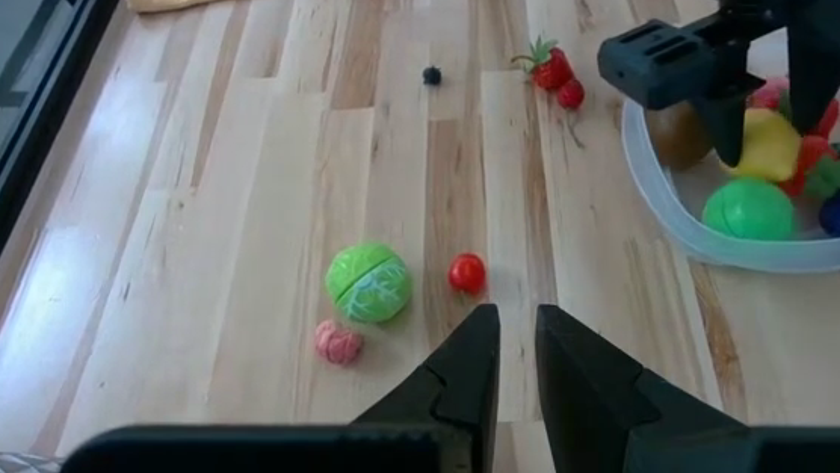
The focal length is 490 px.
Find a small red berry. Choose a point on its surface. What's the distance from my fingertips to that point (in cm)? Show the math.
Where the fingertips would meet: pixel (526, 330), depth ~ 11.0 cm
Small red berry: pixel (466, 272), depth ~ 30.1 cm
Forward = object depth - fingertip depth = 30.1 - 11.0 = 19.1 cm
Right of the fingertips ~ -1.9 cm
Down from the fingertips ~ -0.2 cm
Straight-line distance = sqrt(forward**2 + right**2 + down**2) = sqrt(19.1**2 + (-1.9)**2 + (-0.2)**2) = 19.2 cm
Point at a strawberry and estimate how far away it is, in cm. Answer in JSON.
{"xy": [553, 71], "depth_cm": 37.1}
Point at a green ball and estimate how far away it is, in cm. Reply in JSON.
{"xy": [366, 283], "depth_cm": 27.9}
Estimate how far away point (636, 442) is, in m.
0.058
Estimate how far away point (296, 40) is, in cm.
43.3
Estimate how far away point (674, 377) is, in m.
0.279
